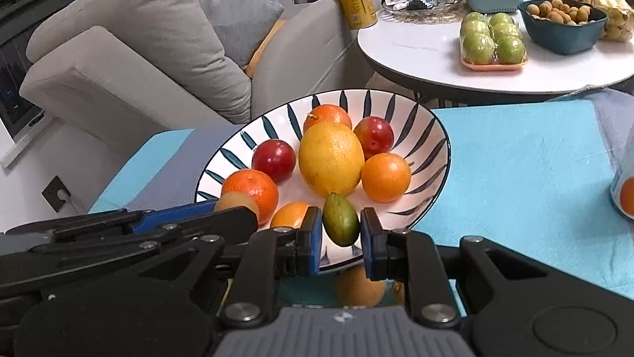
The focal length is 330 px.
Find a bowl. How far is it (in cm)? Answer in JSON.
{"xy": [565, 40], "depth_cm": 51.3}
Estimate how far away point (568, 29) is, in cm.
49.3
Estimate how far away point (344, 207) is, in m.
0.14
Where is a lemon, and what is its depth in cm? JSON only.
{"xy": [330, 158], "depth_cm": 21.0}
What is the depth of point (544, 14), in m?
0.58
